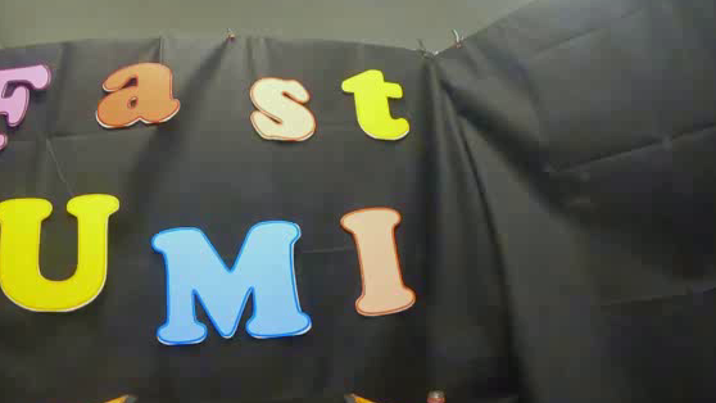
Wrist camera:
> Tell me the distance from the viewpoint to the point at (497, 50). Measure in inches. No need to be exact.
From where the picture was taken, the point at (497, 50) is about 50 inches away.
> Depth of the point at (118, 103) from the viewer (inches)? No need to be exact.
From where the picture was taken, the point at (118, 103) is about 39 inches away.
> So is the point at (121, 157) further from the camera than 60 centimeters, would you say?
Yep.
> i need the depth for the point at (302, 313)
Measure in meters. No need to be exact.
The camera is separated from the point at (302, 313) by 0.92 meters.
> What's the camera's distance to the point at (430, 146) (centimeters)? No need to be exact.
The point at (430, 146) sits 126 centimeters from the camera.
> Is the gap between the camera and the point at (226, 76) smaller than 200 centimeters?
Yep.
